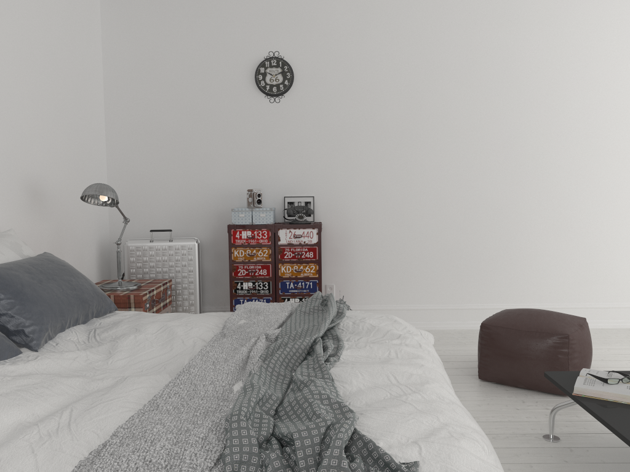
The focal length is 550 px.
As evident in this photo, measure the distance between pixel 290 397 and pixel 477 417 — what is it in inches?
62.1

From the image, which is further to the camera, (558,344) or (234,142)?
(234,142)

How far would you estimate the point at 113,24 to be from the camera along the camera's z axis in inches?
179

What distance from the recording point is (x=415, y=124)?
4.57 metres

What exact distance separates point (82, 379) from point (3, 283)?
0.70m

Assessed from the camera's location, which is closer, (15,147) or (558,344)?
(558,344)

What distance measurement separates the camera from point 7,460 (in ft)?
4.30

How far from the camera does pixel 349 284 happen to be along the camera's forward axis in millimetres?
4675

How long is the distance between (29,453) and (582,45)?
15.7 ft

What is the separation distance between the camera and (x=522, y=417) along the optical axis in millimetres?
2807

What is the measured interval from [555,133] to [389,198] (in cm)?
148

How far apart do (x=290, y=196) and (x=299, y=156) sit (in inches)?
13.8

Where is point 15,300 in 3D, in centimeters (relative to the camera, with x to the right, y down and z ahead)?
(-122, 26, 223)

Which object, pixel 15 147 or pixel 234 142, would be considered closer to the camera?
pixel 15 147

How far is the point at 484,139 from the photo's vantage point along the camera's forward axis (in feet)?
15.0

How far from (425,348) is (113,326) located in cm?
144

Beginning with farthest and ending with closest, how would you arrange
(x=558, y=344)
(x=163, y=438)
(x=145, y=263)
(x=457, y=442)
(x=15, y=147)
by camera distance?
(x=145, y=263), (x=15, y=147), (x=558, y=344), (x=457, y=442), (x=163, y=438)

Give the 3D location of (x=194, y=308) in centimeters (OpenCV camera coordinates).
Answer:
(-99, 59, 446)

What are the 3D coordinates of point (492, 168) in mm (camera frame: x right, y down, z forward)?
(1491, -571, 4582)

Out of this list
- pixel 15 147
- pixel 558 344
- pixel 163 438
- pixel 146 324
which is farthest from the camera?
pixel 15 147

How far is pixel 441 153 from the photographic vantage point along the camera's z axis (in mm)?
4582

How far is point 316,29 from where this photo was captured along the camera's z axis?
4.53 metres

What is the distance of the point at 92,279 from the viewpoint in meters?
4.34
